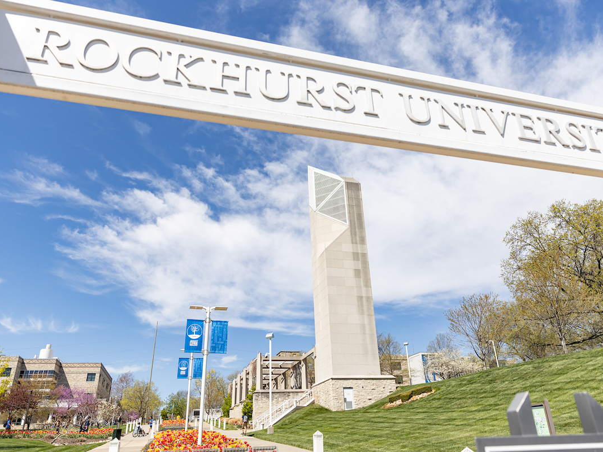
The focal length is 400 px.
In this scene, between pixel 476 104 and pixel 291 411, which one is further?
pixel 291 411

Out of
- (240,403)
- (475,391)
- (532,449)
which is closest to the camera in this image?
(532,449)

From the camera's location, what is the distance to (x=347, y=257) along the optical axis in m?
31.8

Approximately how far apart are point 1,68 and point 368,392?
29.9 meters

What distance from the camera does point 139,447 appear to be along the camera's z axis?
20.3 metres

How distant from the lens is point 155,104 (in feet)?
8.16

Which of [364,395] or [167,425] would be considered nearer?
[364,395]

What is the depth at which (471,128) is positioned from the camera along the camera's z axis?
3.09 m

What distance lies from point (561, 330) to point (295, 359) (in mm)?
25902

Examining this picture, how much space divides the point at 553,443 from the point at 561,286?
2828 centimetres

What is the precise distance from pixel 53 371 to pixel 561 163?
7728 centimetres

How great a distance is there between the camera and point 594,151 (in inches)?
129

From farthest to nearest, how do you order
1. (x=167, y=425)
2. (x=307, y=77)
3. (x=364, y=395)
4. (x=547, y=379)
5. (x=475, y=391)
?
(x=167, y=425)
(x=364, y=395)
(x=475, y=391)
(x=547, y=379)
(x=307, y=77)

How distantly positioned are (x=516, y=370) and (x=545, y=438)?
835 inches

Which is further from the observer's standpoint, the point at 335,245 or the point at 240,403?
the point at 240,403

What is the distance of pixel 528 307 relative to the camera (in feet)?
84.5

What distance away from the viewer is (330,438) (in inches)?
666

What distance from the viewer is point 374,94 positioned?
9.92 ft

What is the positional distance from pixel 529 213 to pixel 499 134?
100 feet

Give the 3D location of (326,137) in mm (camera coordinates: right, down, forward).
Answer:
(184, -633, 2819)

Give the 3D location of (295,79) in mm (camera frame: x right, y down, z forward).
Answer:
(-43, -1058, 2849)

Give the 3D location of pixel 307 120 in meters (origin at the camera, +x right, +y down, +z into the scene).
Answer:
(0.04, -0.73, 2.71)

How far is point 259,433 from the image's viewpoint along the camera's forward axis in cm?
2615
